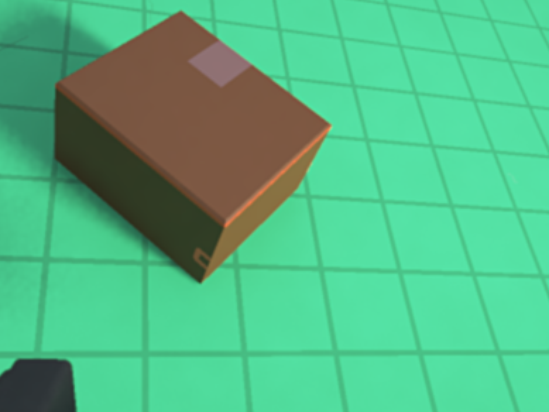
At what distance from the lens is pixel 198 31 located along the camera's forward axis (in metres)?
0.21

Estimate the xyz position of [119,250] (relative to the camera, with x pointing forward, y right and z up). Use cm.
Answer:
(19.8, -4.8, -1.4)

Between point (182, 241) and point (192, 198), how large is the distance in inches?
0.87

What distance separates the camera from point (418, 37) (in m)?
0.30

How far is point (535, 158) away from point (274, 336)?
0.15 metres

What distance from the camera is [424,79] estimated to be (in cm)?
28.7

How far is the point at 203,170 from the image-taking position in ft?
0.58

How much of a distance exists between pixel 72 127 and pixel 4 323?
5.9 cm

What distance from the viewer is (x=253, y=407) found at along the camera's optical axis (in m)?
0.18

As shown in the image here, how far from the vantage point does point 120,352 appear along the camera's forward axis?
181 mm

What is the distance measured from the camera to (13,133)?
0.692 ft

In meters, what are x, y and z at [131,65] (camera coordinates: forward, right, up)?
(0.192, -0.043, 0.043)

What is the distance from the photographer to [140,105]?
0.18 meters

